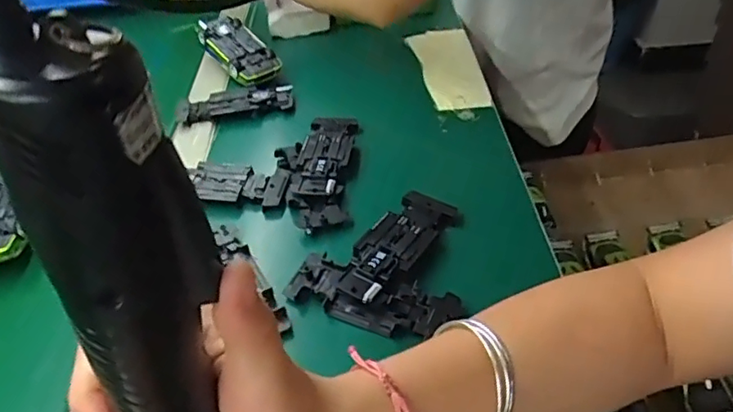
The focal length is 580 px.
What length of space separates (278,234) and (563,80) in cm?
52.2

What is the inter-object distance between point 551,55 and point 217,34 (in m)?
0.441

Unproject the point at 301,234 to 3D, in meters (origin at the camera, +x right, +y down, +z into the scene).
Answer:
(-0.055, 0.024, 0.492)

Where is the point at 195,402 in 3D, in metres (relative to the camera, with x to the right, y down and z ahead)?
(-0.061, 0.070, 0.206)

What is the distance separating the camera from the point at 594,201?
33.01 inches

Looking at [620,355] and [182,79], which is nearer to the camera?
[620,355]

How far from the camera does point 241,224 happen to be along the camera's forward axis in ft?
1.648

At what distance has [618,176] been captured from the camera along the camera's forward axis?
2.819ft

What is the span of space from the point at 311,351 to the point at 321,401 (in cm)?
21.4

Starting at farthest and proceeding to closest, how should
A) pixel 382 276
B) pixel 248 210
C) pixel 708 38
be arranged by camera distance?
pixel 708 38 > pixel 248 210 > pixel 382 276

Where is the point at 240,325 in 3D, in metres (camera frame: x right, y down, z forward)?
(-0.039, 0.037, 0.180)

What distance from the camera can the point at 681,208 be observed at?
83.2 centimetres

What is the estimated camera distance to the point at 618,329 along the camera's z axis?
0.315 m

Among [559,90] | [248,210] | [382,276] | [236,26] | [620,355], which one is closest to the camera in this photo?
[620,355]

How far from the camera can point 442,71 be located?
2.192ft

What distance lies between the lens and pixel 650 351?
0.321m

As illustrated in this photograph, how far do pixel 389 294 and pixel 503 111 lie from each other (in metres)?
0.520

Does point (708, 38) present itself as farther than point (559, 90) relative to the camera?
Yes

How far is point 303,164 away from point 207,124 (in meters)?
0.146

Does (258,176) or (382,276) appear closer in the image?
(382,276)

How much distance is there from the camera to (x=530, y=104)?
0.843 metres

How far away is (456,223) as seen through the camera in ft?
1.586

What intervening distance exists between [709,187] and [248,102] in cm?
67.4
